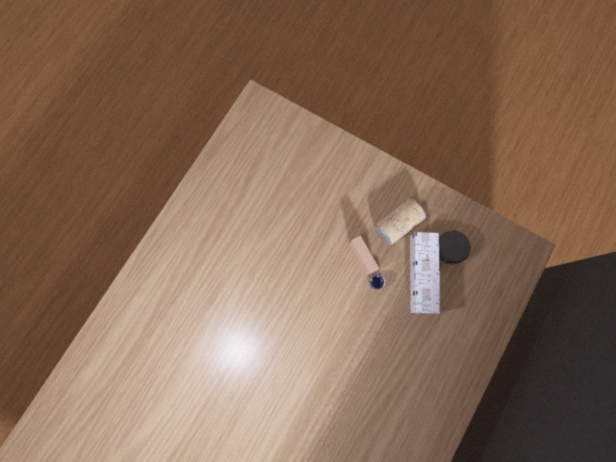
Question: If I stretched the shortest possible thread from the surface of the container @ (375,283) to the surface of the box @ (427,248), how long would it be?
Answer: 71 millimeters

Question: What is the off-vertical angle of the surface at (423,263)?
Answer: 90°

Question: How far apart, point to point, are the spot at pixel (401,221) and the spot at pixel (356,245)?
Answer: 132 millimeters

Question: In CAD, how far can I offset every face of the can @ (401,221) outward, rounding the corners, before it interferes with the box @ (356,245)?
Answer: 51 millimeters

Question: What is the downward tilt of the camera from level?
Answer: 78°

